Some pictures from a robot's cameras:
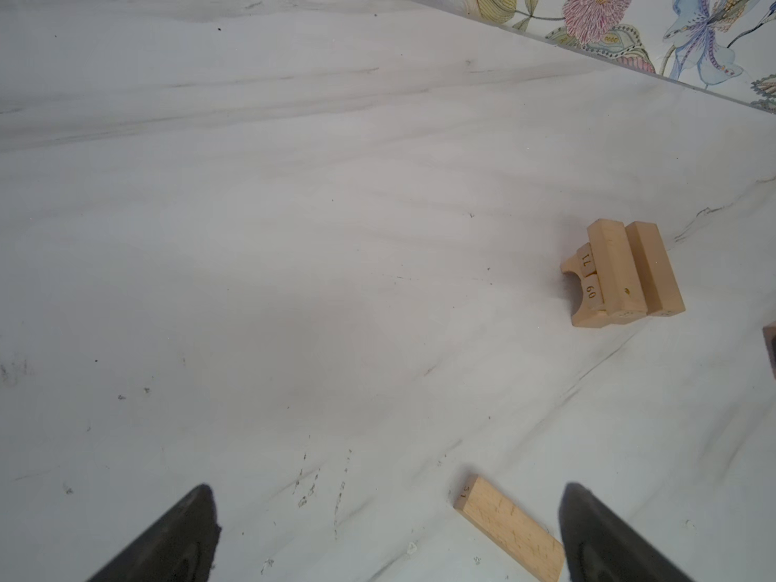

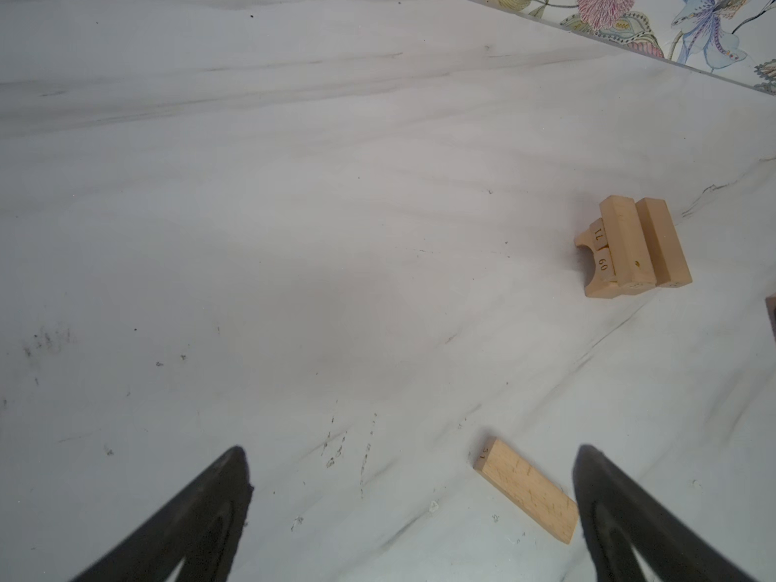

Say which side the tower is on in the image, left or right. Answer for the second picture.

Right.

